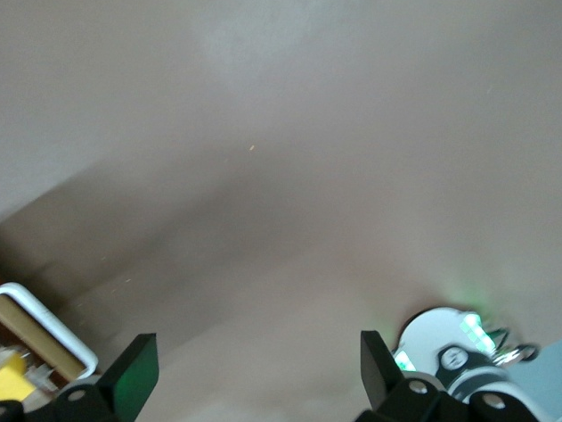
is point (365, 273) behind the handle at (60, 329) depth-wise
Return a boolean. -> true
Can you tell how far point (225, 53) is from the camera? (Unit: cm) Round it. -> 49 cm
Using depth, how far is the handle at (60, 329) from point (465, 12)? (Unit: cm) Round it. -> 72 cm
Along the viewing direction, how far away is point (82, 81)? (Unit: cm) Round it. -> 48 cm
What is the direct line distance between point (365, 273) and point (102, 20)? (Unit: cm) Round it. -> 57 cm
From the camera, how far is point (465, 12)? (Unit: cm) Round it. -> 50 cm
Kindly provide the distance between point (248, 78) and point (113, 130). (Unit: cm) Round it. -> 21 cm
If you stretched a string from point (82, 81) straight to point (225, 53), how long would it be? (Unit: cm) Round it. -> 21 cm
